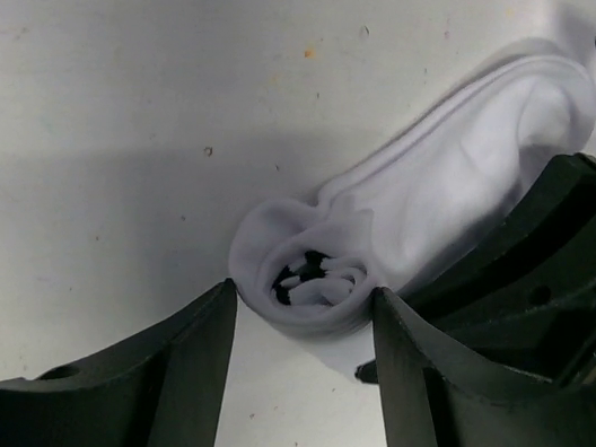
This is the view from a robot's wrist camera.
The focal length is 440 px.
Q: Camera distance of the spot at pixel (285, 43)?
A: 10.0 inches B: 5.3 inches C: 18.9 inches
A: B: 5.3 inches
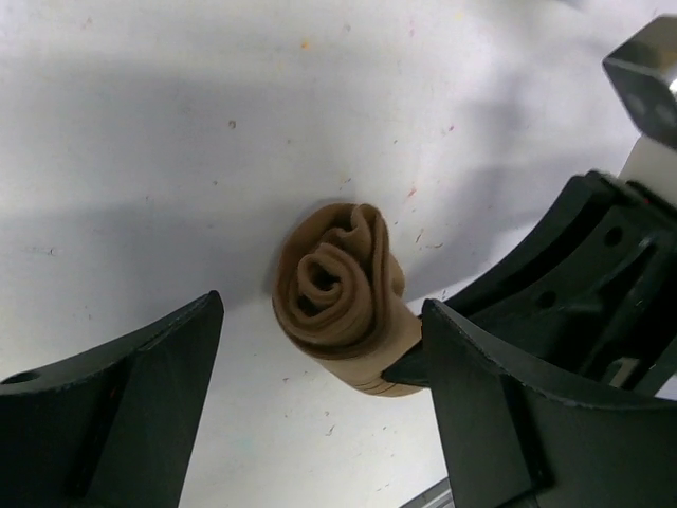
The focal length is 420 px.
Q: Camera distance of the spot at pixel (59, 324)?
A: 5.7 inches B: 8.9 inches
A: A: 5.7 inches
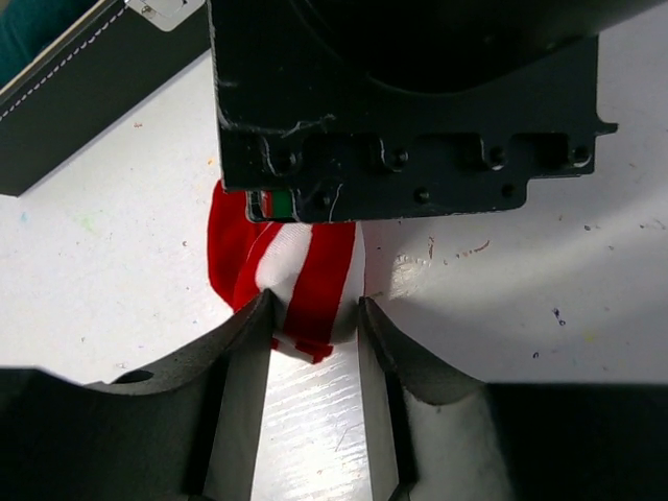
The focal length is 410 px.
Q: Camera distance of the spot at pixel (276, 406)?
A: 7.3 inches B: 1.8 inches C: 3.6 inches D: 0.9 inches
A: A: 7.3 inches
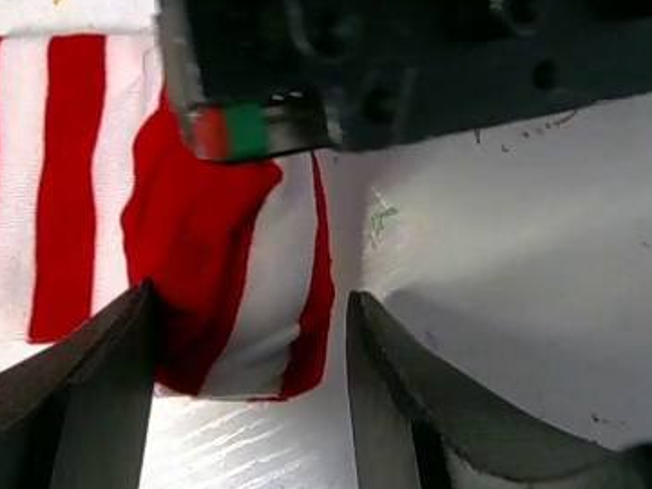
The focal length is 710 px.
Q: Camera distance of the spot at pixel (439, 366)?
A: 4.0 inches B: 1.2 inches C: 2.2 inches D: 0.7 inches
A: A: 4.0 inches
